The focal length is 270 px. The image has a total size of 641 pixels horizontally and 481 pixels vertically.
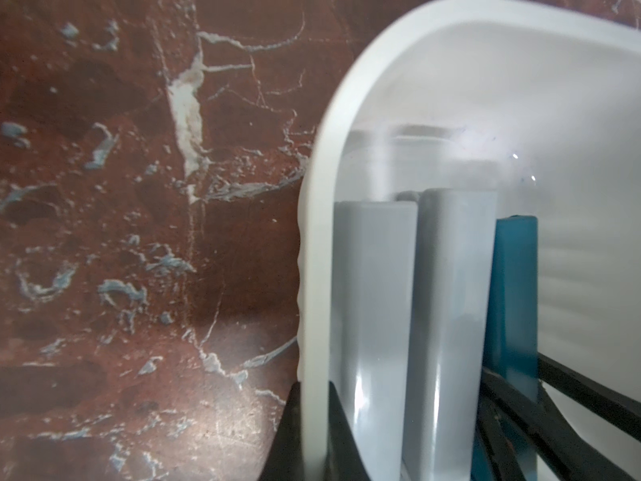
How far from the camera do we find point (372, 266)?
94 mm

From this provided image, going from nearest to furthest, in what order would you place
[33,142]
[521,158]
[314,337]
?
[314,337]
[33,142]
[521,158]

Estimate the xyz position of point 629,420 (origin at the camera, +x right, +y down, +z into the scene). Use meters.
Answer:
(0.116, 0.063, 0.105)

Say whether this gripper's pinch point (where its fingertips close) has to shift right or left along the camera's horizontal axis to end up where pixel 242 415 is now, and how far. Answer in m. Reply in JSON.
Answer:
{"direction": "left", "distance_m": 0.033}

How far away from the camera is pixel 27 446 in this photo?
9.8 cm

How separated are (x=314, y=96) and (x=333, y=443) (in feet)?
0.39

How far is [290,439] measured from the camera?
0.218 ft

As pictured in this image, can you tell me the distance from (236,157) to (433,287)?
0.09 m

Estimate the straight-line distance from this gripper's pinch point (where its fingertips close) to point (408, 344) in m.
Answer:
0.04

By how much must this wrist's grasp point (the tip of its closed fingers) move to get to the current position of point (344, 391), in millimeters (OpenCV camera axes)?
(12, 2, 4)

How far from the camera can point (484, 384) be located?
11.7 cm

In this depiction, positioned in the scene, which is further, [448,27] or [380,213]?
[380,213]

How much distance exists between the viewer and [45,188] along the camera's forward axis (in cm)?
9.3

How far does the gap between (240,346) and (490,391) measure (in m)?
0.11

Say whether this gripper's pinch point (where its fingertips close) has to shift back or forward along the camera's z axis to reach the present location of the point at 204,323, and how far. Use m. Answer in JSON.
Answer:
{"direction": "forward", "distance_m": 0.019}

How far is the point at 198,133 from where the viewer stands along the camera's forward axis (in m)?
0.11

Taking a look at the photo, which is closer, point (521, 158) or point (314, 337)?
point (314, 337)

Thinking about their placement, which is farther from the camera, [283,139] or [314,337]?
[283,139]

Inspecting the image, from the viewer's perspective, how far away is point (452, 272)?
104 millimetres

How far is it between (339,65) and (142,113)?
3.34 inches

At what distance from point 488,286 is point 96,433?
0.549 feet

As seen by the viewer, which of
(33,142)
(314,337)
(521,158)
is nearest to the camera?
(314,337)

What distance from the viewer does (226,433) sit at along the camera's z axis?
0.12 m

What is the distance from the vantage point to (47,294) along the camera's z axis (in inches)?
3.78

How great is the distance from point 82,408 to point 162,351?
3.5 cm

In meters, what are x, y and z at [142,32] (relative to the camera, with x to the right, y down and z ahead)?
(-0.067, -0.073, 0.098)

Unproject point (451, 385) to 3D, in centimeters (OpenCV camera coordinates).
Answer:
(5.3, 5.5, 11.2)
